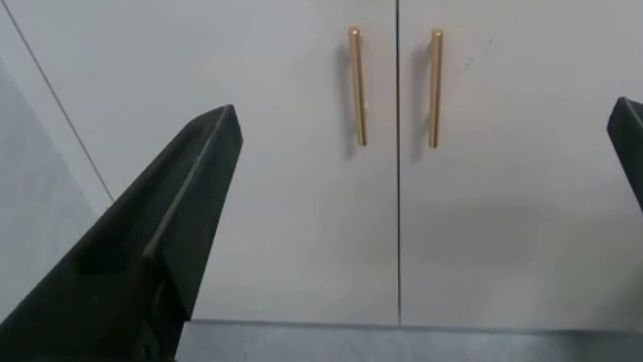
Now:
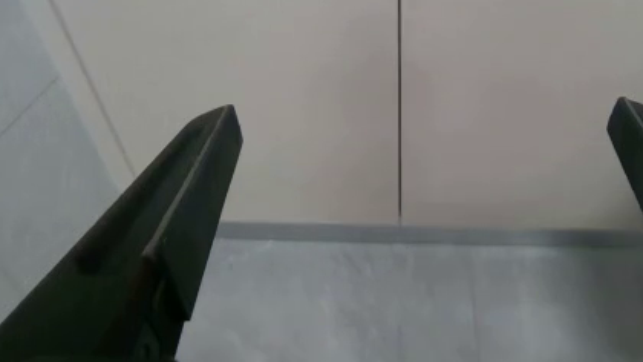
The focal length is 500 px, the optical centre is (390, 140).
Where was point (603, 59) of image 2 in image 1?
[578, 211]
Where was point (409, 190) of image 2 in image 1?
[407, 299]
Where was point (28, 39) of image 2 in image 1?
[72, 198]
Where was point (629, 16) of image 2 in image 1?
[599, 183]
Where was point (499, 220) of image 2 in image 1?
[489, 320]
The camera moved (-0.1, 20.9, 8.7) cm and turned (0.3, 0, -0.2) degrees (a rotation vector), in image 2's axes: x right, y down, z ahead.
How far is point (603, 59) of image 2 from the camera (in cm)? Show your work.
Same point in image 1: (578, 211)
Lens distortion: small
Without the rotation = (578, 211) rotated by (-0.3, 0, 0.2) degrees = (578, 214)
Shift in y = 214 − 59 = 155 px
Pixels from centre = 214 − 140 = 74 px
Depth = (focal length × move down − pixels from centre × move ahead) ÷ shift = (500 × 20.9 − 74 × 8.7) ÷ 155 = (10450 − 643.8) ÷ 155 = 9806.2 ÷ 155 = 63.3 cm
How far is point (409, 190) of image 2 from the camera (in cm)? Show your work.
Same point in image 1: (407, 299)
Lens distortion: small
Without the rotation = (407, 299) rotated by (-0.3, 0, 0.2) degrees = (406, 302)
Shift in y = 302 − 190 = 112 px
Pixels from centre = 302 − 140 = 162 px
Depth = (focal length × move down − pixels from centre × move ahead) ÷ shift = (500 × 20.9 − 162 × 8.7) ÷ 112 = (10450 − 1409.4) ÷ 112 = 9040.6 ÷ 112 = 80.7 cm
